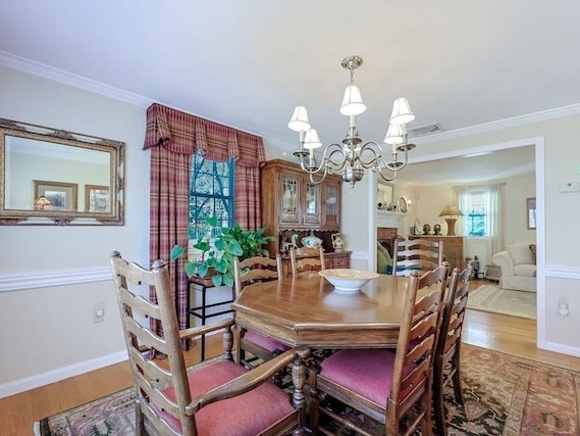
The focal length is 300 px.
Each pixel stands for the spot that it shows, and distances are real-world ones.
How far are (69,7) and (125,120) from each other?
1.15 metres

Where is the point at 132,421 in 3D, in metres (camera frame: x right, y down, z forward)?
(-0.94, 1.21, 1.83)

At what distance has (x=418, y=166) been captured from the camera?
17.3 ft

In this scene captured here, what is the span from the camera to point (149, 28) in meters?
1.76

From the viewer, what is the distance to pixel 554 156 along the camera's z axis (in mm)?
2813

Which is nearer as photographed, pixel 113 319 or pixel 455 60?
pixel 455 60

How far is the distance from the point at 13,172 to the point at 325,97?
94.8 inches

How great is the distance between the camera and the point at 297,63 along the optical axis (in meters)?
2.08

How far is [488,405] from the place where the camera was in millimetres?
1906

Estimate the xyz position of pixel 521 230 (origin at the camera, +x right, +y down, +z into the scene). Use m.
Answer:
(5.04, 0.27, 6.33)

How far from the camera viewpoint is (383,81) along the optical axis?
7.52ft

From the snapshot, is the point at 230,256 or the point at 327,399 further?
the point at 230,256

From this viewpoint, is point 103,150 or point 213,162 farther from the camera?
point 213,162

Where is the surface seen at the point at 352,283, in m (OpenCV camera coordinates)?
(0.40, 0.41, 1.87)

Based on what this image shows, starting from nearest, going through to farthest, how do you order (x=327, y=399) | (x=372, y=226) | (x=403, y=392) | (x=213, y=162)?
(x=403, y=392) < (x=327, y=399) < (x=213, y=162) < (x=372, y=226)

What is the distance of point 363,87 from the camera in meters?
2.41

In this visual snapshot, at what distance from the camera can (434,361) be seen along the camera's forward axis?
5.31ft

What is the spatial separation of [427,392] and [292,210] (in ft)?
8.37

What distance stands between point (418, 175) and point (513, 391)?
4725mm

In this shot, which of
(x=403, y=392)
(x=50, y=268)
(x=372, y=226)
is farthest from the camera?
(x=372, y=226)

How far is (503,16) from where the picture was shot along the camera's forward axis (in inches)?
61.4

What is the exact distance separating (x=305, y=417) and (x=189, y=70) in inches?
89.8

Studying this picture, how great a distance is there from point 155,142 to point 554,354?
13.6 feet
